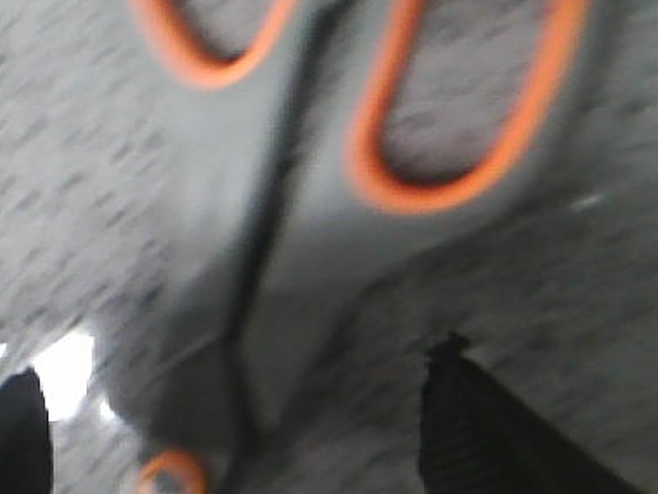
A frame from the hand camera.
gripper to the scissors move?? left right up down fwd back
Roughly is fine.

Right: 5mm; up: 13mm; forward: 27mm.

